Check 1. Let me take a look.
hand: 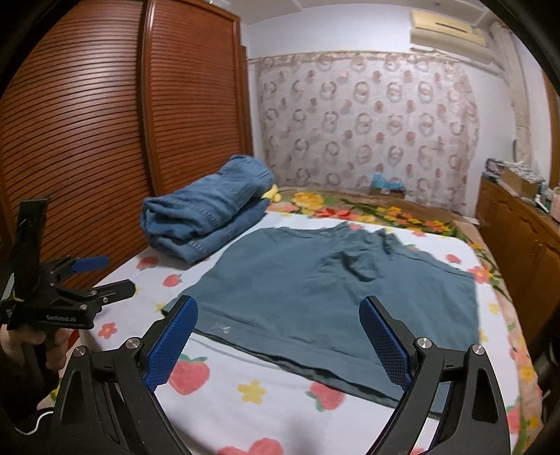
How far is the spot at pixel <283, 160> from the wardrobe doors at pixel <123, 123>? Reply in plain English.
Looks like 172.3 centimetres.

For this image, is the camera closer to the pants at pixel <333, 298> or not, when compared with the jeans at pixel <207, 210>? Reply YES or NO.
YES

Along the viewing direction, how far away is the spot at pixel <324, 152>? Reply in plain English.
It's about 189.6 centimetres away.

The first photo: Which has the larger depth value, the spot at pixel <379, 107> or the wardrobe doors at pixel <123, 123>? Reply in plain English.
The spot at pixel <379, 107>, I'd say.

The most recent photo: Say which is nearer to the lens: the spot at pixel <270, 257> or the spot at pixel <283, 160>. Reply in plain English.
The nearer one is the spot at pixel <270, 257>.

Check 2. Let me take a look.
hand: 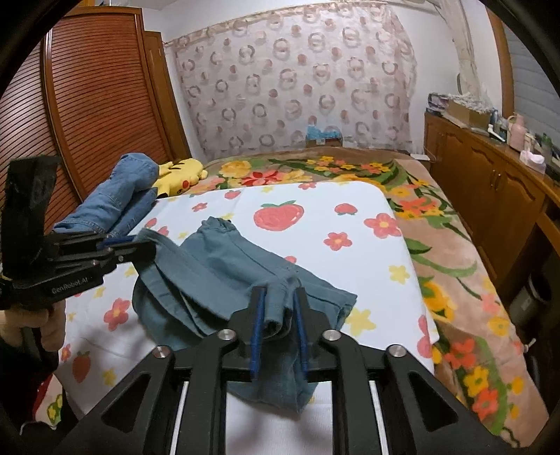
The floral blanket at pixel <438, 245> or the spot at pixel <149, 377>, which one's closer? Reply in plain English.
The spot at pixel <149, 377> is the nearer one.

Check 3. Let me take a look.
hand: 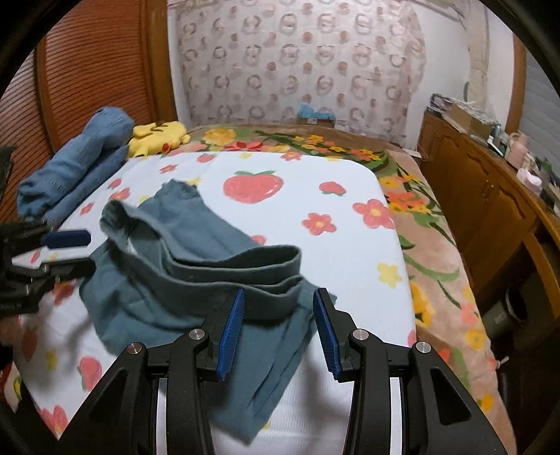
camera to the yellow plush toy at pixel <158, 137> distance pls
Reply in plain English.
Depth: 87.3 centimetres.

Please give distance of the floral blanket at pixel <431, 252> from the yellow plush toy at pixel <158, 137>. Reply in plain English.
Somewhere around 121.8 centimetres.

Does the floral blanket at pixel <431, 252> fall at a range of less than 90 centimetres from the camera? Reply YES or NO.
YES

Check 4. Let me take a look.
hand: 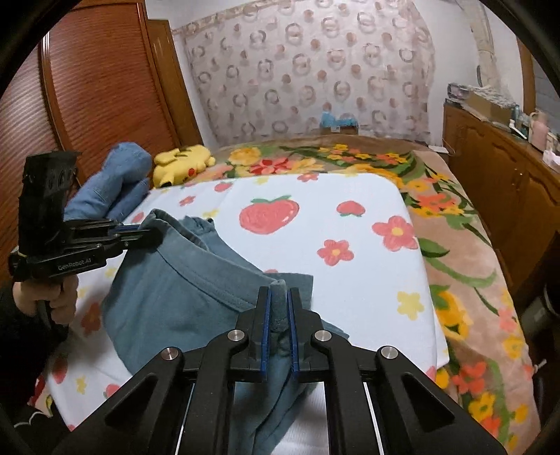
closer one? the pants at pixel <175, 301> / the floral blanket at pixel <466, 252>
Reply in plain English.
The pants is in front.

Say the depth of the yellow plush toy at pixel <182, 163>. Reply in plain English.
98.5 centimetres.

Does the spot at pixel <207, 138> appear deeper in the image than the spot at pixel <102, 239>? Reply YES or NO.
YES

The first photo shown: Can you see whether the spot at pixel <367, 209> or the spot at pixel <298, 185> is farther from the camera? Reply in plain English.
Farther: the spot at pixel <298, 185>

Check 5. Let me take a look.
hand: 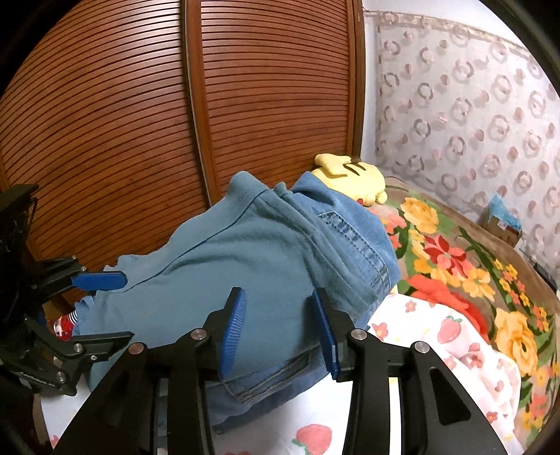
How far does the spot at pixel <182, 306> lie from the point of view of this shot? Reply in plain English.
I'd estimate 13.5 centimetres.

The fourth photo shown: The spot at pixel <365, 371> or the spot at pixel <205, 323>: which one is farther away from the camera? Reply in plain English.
The spot at pixel <205, 323>, I'd say.

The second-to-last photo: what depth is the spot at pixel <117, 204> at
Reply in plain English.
It's roughly 35.3 centimetres from the lens.

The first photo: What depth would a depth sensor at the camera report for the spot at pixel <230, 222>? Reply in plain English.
It's about 31.8 centimetres away.

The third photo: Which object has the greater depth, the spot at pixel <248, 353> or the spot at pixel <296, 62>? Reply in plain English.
The spot at pixel <296, 62> is deeper.

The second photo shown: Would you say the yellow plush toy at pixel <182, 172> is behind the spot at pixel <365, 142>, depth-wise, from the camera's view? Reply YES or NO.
NO

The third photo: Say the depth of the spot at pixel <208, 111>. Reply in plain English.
177.5 centimetres or so.

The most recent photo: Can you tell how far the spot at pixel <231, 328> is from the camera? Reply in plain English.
About 9.0 centimetres.

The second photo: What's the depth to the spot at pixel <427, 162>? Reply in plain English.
Its depth is about 150.4 centimetres.

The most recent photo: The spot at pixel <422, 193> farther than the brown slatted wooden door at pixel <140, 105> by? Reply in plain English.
93.9 centimetres farther.

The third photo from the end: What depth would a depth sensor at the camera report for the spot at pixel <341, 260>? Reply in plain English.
Depth: 19.8 centimetres.

